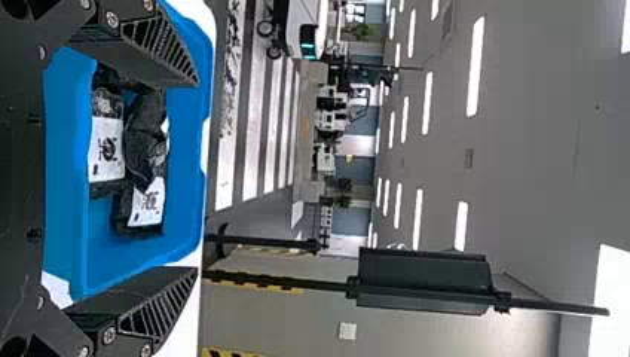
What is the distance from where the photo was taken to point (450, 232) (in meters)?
4.76

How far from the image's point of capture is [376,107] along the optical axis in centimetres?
1212.8

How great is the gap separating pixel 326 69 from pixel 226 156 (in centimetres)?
488.0

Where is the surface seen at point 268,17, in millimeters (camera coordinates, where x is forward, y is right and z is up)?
(3908, -576, 1958)

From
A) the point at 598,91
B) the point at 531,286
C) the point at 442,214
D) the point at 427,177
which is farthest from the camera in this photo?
the point at 427,177

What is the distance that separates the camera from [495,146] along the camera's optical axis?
12.001 ft

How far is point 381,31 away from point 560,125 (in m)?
9.86

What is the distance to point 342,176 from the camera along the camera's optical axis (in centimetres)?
1220.8

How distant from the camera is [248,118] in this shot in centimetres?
344.5

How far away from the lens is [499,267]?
3293mm

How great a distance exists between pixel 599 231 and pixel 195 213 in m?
2.57

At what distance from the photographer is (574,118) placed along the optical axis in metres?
2.39

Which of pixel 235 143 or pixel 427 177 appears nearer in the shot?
pixel 235 143

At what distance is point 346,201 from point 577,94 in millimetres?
9847

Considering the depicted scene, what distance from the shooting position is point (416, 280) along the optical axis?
1739 mm

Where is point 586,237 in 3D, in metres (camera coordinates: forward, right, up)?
(2.165, 1.842, -0.408)

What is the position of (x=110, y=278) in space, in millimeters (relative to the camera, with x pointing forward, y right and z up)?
(328, -211, -105)

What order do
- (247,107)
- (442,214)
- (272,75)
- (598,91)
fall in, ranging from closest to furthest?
1. (598,91)
2. (247,107)
3. (272,75)
4. (442,214)

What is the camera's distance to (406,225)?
7.38 meters

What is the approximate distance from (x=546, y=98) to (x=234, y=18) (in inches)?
110.26

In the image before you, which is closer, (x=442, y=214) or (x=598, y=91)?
(x=598, y=91)

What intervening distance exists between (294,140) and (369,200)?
5.98 metres

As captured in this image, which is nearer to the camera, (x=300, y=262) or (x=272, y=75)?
(x=300, y=262)
